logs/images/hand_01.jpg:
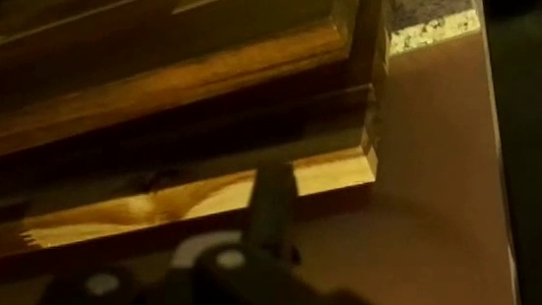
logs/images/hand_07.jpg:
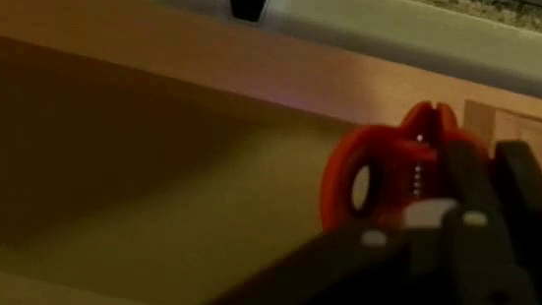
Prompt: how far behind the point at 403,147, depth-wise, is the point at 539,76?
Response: 57.9 cm

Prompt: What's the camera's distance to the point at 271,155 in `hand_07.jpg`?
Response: 34.5 cm

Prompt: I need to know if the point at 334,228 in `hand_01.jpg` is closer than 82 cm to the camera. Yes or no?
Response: yes

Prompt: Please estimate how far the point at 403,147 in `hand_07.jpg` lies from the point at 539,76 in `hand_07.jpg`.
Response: 63.8 cm

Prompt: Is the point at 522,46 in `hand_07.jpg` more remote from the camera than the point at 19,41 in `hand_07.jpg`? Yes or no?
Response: yes

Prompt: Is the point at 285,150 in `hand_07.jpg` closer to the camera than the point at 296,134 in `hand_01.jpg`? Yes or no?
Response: yes

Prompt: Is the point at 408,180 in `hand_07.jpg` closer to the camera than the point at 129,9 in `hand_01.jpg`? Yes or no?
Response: yes

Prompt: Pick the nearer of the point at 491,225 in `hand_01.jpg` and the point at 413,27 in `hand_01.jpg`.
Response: the point at 491,225 in `hand_01.jpg`

